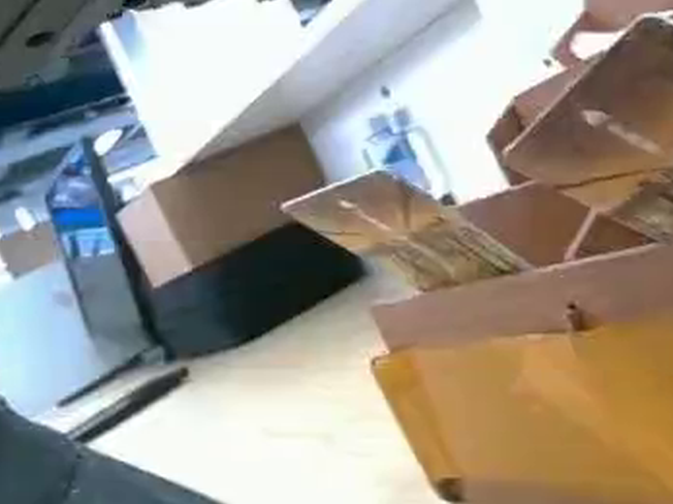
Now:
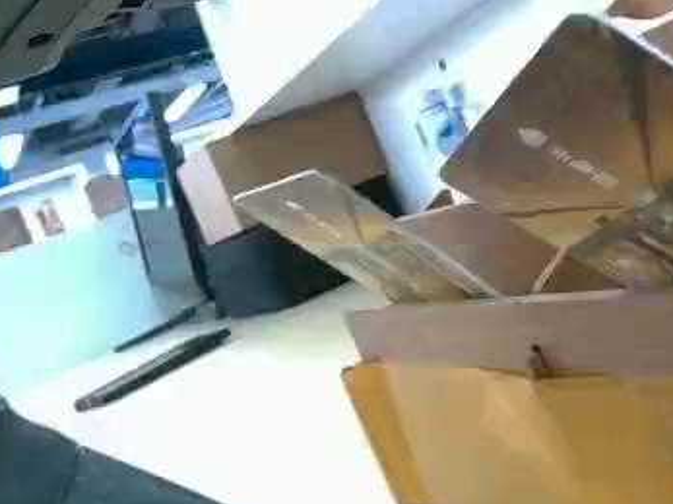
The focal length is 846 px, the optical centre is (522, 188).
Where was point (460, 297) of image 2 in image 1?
[495, 274]
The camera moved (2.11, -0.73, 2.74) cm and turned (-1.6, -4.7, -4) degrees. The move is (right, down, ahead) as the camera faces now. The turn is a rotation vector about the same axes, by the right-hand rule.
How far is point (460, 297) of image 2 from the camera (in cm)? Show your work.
Same point in image 1: (495, 274)
Lens distortion: small
Corrected for the turn = (495, 274) rotated by (1.6, 4.7, 4) degrees = (559, 251)
Parallax in x = 559 - 460 = 99 px
Pixels from centre = 559 - 522 = 37 px
Depth = (focal length * move right - pixels from centre * move ahead) / parallax = (846 * 2.11 - 37 * 2.74) / 99 = (1785.06 - 101.38) / 99 = 1683.68 / 99 = 17.0 cm
